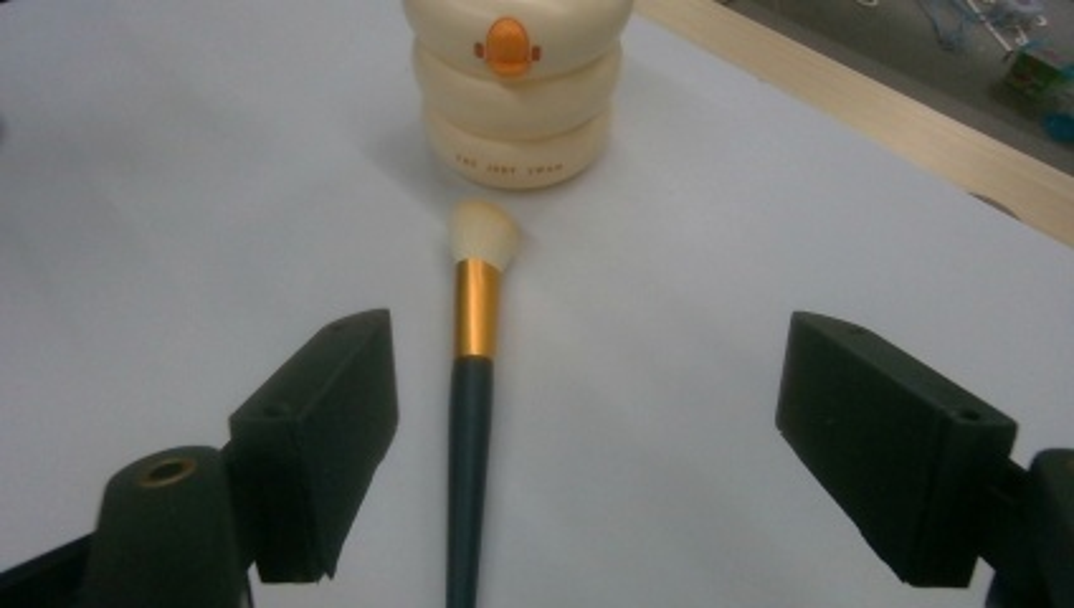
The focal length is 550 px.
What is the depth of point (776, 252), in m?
0.27
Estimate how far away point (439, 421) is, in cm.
22.0
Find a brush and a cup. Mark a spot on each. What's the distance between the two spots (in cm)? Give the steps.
Brush: at (474, 381), depth: about 21.1 cm
Cup: at (512, 87), depth: about 23.5 cm
Difference in the image plane: about 12.3 cm
Depth difference = 23.5 - 21.1 = 2.4 cm
Straight-line distance = sqrt(difference in the image plane^2 + depth difference^2) = sqrt(12.3^2 + 2.4^2) = 12.5 cm
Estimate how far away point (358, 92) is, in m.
0.33
